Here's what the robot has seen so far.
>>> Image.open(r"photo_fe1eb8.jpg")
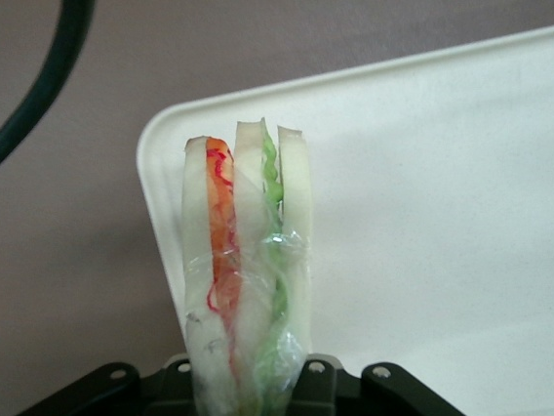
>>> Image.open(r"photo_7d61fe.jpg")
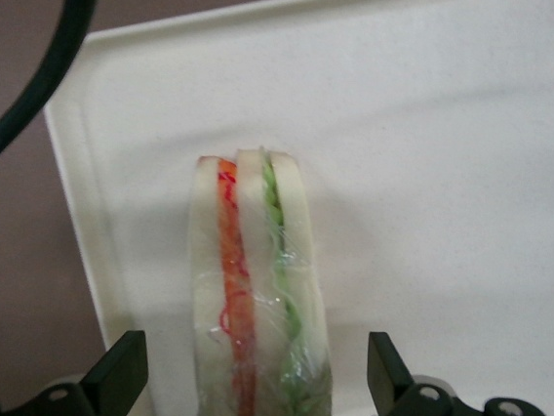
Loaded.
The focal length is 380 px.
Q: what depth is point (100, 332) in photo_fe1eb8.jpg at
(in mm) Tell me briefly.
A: Roughly 266 millimetres from the viewpoint.
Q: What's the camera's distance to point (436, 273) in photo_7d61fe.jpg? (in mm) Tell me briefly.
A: It's 189 millimetres away.
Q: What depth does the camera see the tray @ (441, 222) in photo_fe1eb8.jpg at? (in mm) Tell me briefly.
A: Depth: 238 millimetres.
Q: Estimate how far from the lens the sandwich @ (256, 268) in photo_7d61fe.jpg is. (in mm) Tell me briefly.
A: The sandwich @ (256, 268) in photo_7d61fe.jpg sits about 140 millimetres away.
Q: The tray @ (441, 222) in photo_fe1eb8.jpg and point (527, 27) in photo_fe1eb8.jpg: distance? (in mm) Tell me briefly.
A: Estimated: 123 millimetres.
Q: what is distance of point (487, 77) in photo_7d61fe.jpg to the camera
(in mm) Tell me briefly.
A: Point (487, 77) in photo_7d61fe.jpg sits about 171 millimetres away.
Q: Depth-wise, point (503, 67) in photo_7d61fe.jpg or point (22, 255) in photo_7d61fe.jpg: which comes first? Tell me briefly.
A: Going with point (503, 67) in photo_7d61fe.jpg.
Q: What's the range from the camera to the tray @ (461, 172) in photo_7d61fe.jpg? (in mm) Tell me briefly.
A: Close to 179 millimetres.
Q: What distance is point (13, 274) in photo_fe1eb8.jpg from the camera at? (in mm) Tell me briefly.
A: 263 millimetres or so.
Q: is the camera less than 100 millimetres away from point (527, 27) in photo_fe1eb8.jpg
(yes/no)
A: no
